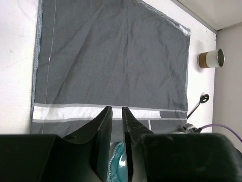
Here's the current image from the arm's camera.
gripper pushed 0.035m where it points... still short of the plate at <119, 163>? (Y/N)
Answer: N
